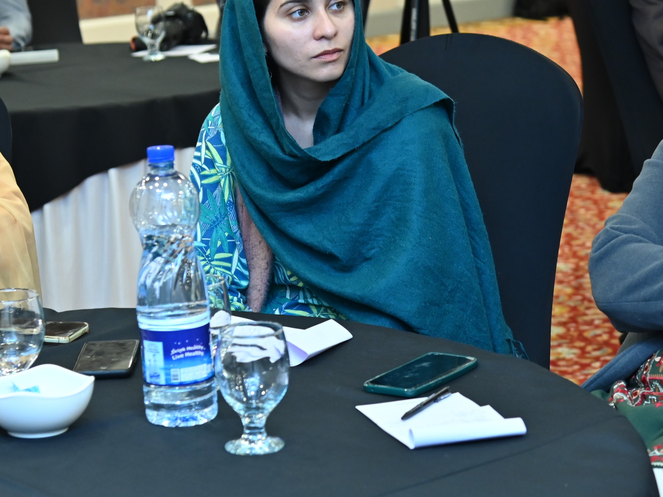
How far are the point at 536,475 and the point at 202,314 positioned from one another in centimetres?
42

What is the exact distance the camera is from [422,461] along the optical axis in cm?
151

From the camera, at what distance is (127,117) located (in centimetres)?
366

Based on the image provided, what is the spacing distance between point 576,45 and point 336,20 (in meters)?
5.06

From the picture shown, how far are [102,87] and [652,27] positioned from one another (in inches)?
64.7

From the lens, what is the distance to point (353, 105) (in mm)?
2379

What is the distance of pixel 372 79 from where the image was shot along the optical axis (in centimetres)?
241

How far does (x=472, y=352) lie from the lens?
6.09 ft

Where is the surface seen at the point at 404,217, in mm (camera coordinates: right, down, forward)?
(117, -50, 2321)

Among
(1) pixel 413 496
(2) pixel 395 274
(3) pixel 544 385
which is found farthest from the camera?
(2) pixel 395 274

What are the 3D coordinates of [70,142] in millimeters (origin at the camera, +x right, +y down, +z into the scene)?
(-653, -265, 3611)

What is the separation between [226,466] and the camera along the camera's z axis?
1510 millimetres

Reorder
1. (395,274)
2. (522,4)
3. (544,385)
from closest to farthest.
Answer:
(544,385), (395,274), (522,4)

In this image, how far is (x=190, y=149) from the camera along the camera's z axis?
12.3 feet

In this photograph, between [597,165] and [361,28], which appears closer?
[361,28]

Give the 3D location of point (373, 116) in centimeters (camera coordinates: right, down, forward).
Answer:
(7, -21, 234)

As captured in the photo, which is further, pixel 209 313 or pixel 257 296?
pixel 257 296

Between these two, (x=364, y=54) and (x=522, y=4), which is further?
(x=522, y=4)

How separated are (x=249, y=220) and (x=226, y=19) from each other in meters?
0.34

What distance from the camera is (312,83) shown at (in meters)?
2.46

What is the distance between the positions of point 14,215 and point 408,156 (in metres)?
0.79

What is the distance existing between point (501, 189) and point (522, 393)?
3.04ft

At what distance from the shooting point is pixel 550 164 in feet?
8.25
